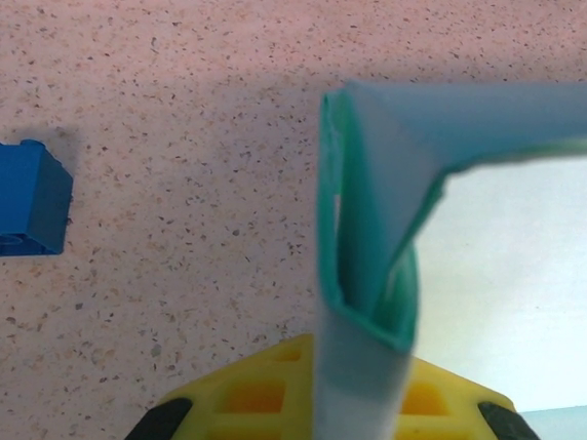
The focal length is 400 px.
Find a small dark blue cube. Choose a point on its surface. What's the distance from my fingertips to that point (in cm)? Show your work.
Where the fingertips would meet: pixel (333, 357), depth ≈ 9.3 cm
Small dark blue cube: pixel (31, 211), depth ≈ 15.4 cm
Forward = object depth − fingertip depth = 15.4 − 9.3 = 6.1 cm
Right of the fingertips ≈ -11.7 cm
Down from the fingertips ≈ -3.4 cm
Straight-line distance = √(forward² + right² + down²) = √(6.1² + (-11.7)² + (-3.4)²) = 13.6 cm
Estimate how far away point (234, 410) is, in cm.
6.8
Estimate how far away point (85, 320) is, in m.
0.171
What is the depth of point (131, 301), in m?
0.177
